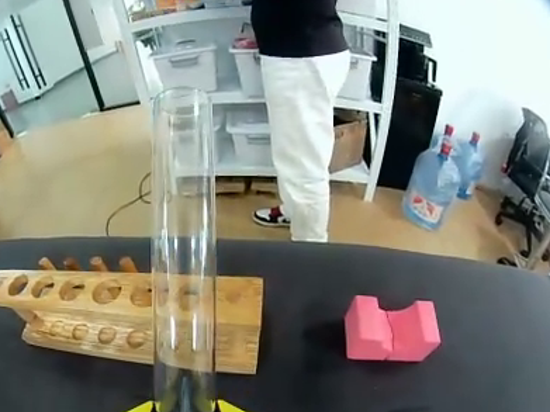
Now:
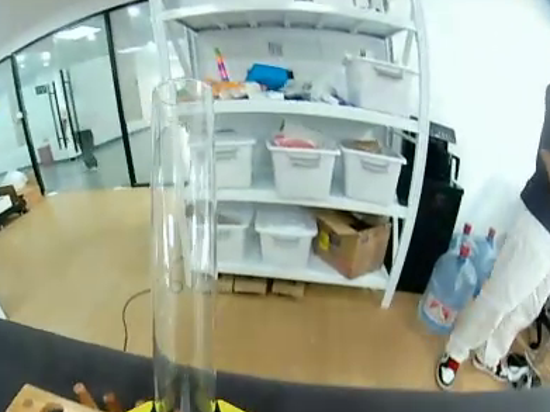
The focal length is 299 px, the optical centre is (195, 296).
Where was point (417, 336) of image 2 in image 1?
[402, 230]
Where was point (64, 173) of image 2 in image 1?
[30, 112]
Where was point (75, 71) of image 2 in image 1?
[26, 13]
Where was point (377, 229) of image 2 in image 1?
[353, 125]
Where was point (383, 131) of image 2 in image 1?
[352, 31]
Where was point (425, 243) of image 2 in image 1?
[404, 141]
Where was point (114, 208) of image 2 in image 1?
[85, 136]
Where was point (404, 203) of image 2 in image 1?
[378, 99]
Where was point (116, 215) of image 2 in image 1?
[88, 140]
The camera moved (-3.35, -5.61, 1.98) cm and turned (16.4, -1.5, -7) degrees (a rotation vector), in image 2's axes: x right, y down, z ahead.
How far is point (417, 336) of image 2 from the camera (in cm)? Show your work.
Match in image 1: (402, 230)
Lens distortion: too large to triangulate
Estimated depth: about 122.7 cm
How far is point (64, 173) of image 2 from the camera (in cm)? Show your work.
Match in image 1: (30, 112)
Lens distortion: too large to triangulate
Estimated depth: about 369.3 cm
